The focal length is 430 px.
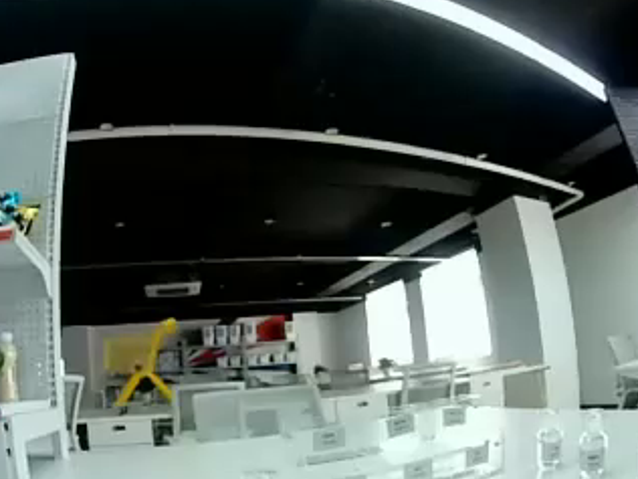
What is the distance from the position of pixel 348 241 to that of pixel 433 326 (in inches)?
68.88

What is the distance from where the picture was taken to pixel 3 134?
1062 millimetres

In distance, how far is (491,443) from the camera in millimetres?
599

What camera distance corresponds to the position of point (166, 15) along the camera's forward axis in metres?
2.170

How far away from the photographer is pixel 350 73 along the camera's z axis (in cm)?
295.6

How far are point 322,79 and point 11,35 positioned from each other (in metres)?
2.079

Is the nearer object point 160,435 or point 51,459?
point 51,459

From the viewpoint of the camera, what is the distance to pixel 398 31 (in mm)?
2604

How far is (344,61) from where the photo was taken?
2.837 m

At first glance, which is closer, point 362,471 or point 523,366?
point 362,471

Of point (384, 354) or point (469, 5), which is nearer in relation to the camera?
point (469, 5)

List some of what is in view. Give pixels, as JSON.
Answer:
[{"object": "clear reagent rack", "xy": [382, 461]}]

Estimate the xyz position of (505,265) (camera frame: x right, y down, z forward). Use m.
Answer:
(2.189, 0.201, 4.663)

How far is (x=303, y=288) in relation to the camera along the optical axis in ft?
19.895

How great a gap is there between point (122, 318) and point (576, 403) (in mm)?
6056

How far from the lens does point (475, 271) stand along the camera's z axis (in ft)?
18.412

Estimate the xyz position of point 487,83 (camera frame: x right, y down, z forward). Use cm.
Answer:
(139.5, -129.8, 312.9)

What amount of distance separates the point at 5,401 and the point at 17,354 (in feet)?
0.470
